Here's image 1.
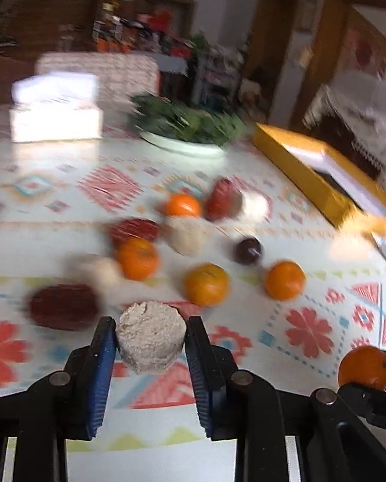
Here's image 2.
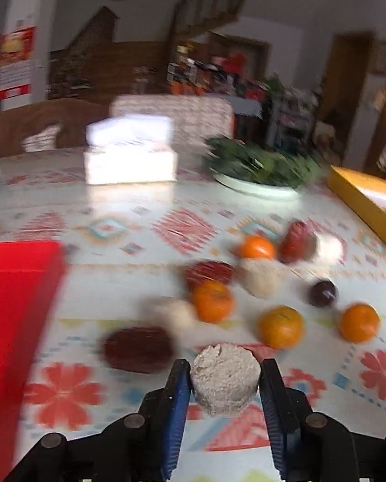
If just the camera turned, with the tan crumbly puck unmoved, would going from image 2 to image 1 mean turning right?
yes

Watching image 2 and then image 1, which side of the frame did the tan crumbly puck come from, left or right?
right

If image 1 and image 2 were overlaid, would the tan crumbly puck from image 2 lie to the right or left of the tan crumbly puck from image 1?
right

